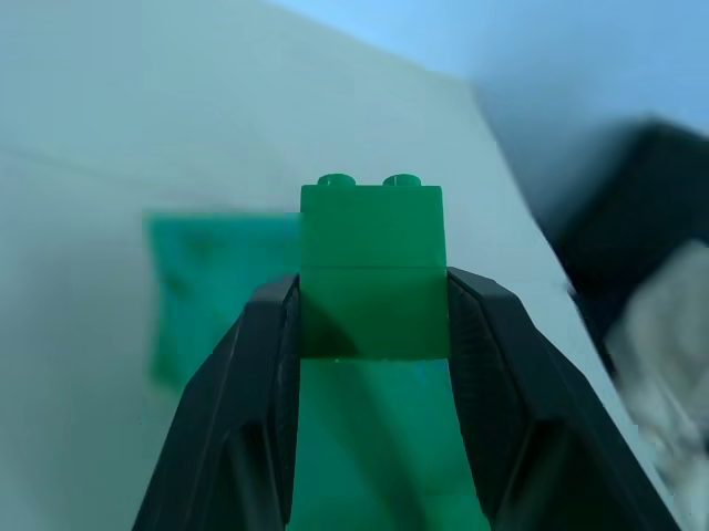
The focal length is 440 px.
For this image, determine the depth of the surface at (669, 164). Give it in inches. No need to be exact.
~31 inches
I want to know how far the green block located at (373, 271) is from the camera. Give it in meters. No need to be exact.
~0.09 meters
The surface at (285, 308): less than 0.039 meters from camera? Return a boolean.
false
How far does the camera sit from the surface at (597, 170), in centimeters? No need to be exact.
~84 centimeters
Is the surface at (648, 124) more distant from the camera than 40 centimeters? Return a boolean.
true
